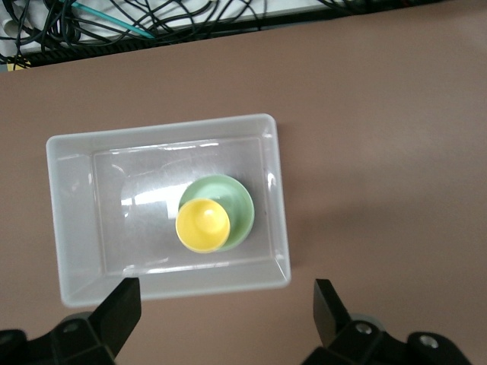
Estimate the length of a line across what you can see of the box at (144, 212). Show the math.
True span ≈ 33.5 cm
Opposite edges: (53, 222), (283, 199)
Span in the image = √((283 - 53)² + (222 - 199)²) = 231 px
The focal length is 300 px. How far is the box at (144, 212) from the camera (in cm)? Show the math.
Distance = focal length · true span / span in the image = 300 · 33.5 / 231 = 43.5 cm
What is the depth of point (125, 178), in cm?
51.0
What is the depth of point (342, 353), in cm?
8.7
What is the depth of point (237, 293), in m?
0.51
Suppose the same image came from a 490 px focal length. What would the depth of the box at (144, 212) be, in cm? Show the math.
Distance = focal length · true span / span in the image = 490 · 33.5 / 231 = 71.1 cm
